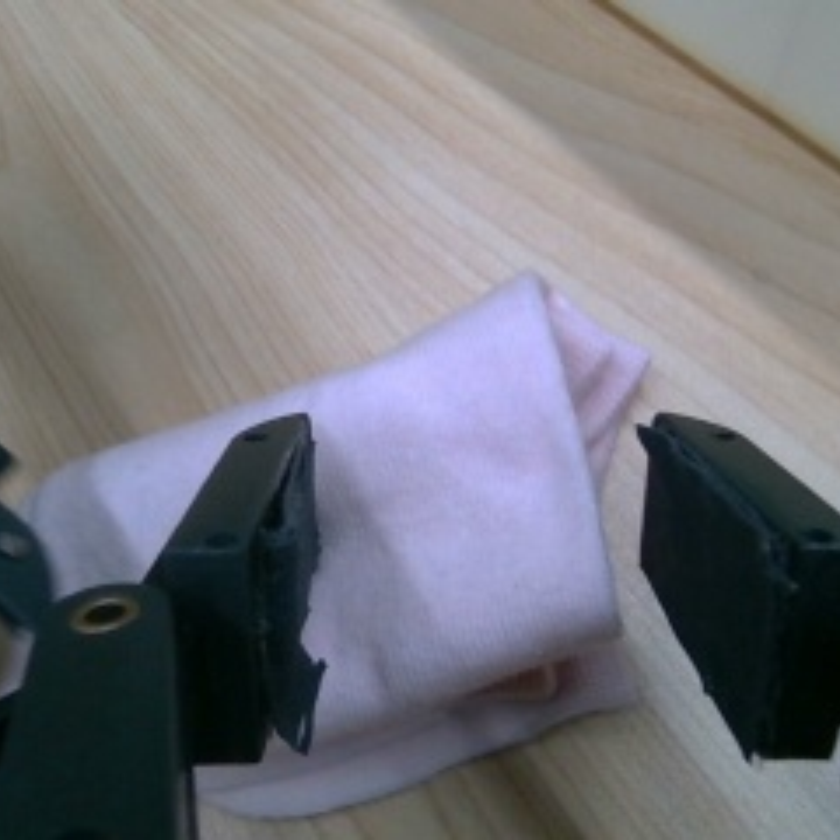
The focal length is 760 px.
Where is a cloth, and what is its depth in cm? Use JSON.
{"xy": [463, 628], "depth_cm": 10.1}
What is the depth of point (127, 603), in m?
0.066
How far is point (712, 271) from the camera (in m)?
0.152
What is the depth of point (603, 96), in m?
0.179
